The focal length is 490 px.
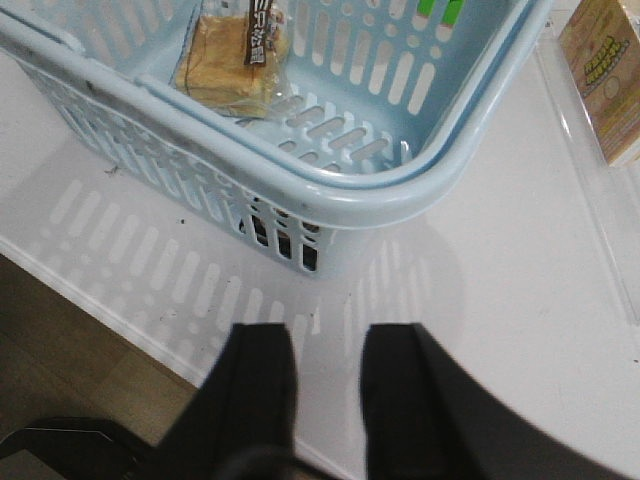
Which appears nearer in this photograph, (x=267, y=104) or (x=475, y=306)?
(x=475, y=306)

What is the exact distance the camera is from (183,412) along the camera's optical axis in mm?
85

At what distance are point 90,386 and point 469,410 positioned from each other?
1.139 m

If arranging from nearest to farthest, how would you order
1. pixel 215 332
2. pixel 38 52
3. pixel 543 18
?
1. pixel 38 52
2. pixel 543 18
3. pixel 215 332

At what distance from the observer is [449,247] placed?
39.8cm

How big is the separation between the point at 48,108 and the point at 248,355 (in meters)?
0.413

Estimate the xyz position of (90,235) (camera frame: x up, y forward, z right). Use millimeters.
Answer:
(-5, 379, -173)

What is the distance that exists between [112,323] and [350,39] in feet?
0.921

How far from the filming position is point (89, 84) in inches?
8.58

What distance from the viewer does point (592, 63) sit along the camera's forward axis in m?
0.449

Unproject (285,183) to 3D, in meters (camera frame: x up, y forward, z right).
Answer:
(0.018, 0.198, -0.013)

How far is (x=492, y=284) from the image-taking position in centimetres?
38.7

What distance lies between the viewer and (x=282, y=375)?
9.3cm

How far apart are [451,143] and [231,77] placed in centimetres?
23.5

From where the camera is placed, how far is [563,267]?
1.304ft

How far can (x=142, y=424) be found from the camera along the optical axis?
102.7 cm

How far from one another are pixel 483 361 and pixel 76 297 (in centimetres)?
29.8

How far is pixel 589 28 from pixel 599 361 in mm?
296

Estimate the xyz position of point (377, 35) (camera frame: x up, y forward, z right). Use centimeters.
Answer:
(14.7, 37.8, 4.6)

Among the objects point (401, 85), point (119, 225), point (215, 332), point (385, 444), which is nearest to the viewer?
point (385, 444)

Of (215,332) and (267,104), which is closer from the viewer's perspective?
(215,332)

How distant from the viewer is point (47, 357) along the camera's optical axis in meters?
1.074

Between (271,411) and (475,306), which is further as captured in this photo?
(475,306)
